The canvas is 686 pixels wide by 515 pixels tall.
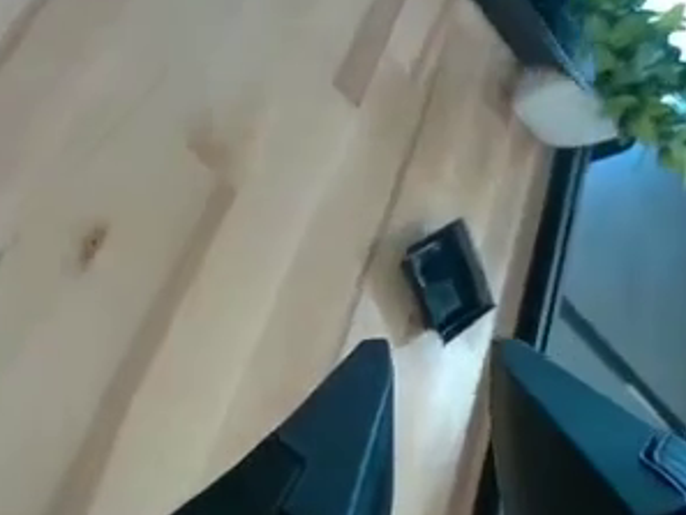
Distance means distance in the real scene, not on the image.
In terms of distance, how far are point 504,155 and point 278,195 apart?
220mm

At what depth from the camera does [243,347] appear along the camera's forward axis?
36.2 centimetres

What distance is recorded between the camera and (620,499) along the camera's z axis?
6.2 cm

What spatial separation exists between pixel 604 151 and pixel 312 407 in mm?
608

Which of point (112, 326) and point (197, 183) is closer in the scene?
point (112, 326)

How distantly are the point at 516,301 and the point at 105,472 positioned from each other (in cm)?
31.1

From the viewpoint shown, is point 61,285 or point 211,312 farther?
point 211,312

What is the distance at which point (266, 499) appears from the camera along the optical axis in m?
0.063

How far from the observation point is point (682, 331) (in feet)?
8.839

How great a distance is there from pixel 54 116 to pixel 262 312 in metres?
0.129

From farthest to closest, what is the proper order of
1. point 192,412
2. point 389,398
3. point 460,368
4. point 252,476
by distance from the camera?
point 460,368 > point 192,412 > point 389,398 > point 252,476

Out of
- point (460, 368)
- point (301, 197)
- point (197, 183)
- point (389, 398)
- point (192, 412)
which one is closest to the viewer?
point (389, 398)

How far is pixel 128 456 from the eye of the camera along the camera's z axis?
1.029ft

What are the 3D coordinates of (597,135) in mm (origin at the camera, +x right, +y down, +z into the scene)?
(185, -89, 534)

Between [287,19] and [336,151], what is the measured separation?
0.254 ft

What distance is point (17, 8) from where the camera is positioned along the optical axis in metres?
0.314

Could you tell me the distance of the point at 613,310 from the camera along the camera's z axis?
2.363 metres

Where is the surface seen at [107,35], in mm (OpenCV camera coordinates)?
(-104, -99, 340)

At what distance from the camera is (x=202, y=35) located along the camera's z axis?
377 millimetres

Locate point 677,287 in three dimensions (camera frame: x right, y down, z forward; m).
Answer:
(1.253, 0.112, 2.735)

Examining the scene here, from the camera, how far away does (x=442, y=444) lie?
44.5 cm

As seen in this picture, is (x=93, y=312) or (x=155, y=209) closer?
(x=93, y=312)

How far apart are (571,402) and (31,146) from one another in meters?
0.279
